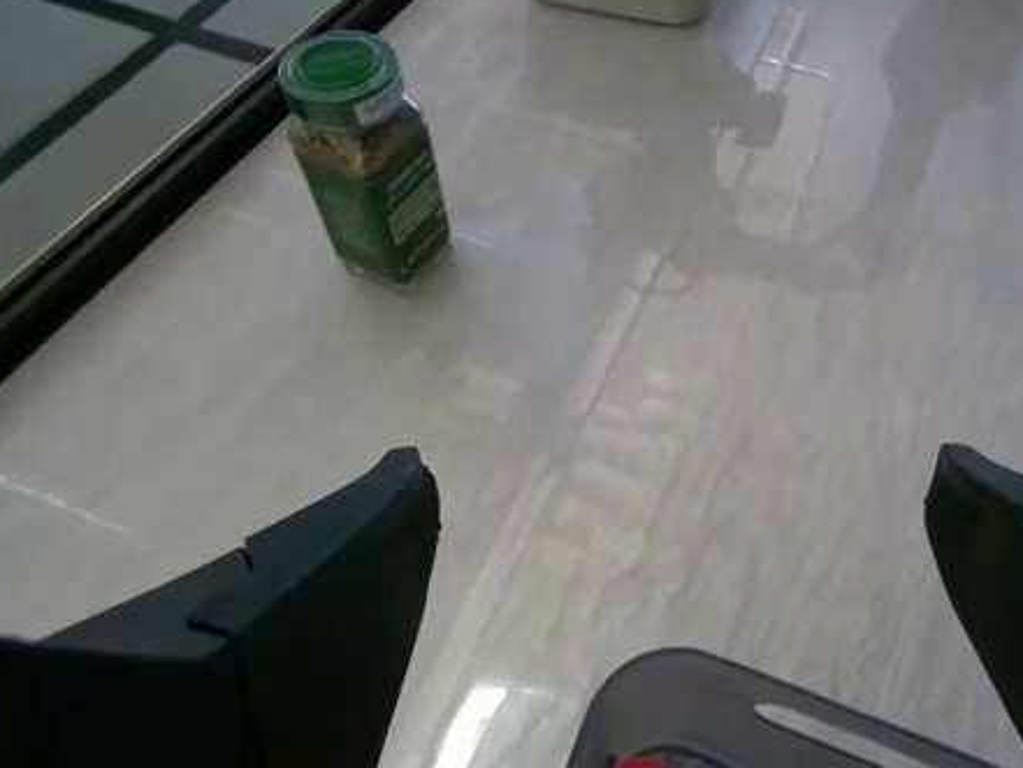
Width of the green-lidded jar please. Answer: About 0.055 m.
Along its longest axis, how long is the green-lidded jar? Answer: About 0.111 m.
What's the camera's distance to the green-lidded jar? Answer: About 0.296 m.
